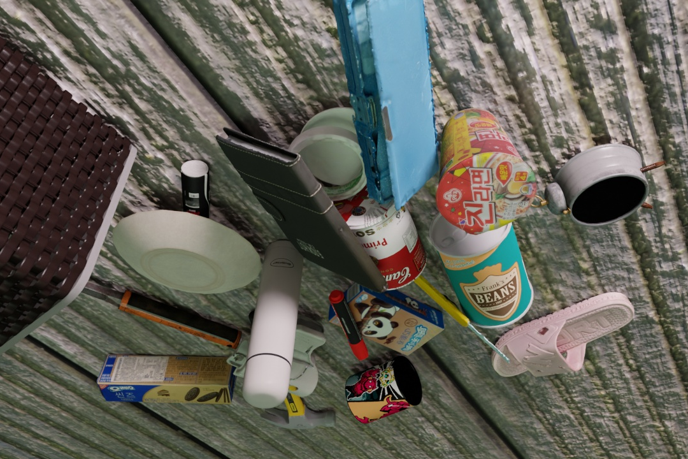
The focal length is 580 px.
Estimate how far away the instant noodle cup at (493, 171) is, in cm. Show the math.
Edges: (477, 108), (477, 234)
Actual size across the line of sight ≈ 13.4 cm
Size in the image = 234 - 108 = 126 px
Distance = focal length * actual size / size in the image = 580 * 13.4 / 126 = 61.7 cm
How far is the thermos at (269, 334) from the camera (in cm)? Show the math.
Edges: (287, 240), (262, 408)
Actual size across the line of sight ≈ 20.7 cm
Size in the image = sqrt((287 - 262)^2 + (408 - 240)^2) = 170 px
Distance = focal length * actual size / size in the image = 580 * 20.7 / 170 = 70.6 cm
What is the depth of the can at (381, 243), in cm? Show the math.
Edges: (359, 190), (416, 279)
Actual size across the line of sight ≈ 12.7 cm
Size in the image = sqrt((416 - 359)^2 + (279 - 190)^2) = 106 px
Distance = focal length * actual size / size in the image = 580 * 12.7 / 106 = 69.5 cm
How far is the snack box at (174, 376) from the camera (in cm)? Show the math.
Edges: (97, 377), (235, 382)
Actual size across the line of sight ≈ 22.3 cm
Size in the image = sqrt((235 - 97)^2 + (382 - 377)^2) = 138 px
Distance = focal length * actual size / size in the image = 580 * 22.3 / 138 = 93.7 cm
